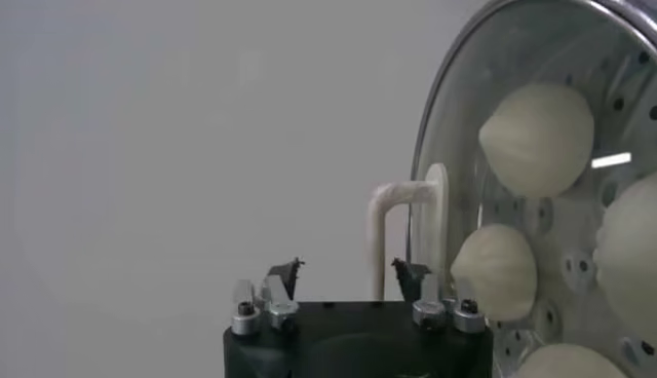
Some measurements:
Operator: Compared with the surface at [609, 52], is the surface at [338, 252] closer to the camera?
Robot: No.
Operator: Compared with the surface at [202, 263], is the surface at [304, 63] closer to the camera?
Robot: No.
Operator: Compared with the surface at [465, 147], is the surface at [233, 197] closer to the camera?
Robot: No.
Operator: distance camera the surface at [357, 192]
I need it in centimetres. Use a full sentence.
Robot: Relative to the camera, the surface at [357, 192] sits at a depth of 53.4 cm.
